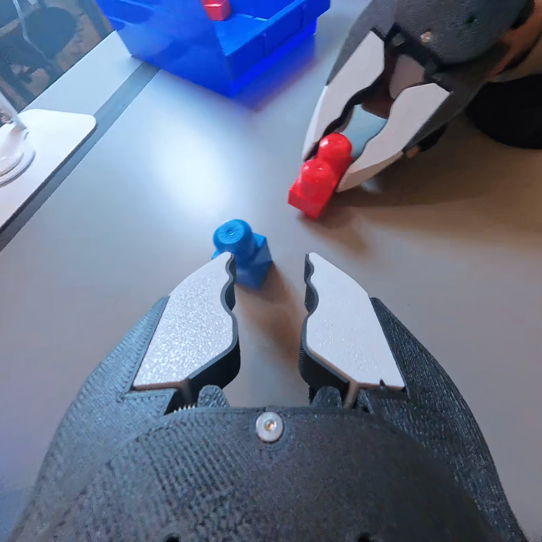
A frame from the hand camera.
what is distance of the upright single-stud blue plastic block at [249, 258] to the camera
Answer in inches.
That's 6.2 inches.
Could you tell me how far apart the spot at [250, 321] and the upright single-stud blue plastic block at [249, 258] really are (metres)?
The distance is about 0.054 metres.
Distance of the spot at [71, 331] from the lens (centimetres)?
It's 19.6 centimetres away.
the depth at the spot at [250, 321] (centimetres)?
It's about 18.1 centimetres away.
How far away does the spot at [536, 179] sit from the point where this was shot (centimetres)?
Somewhere near 20.0 centimetres.
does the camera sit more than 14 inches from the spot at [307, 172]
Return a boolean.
false
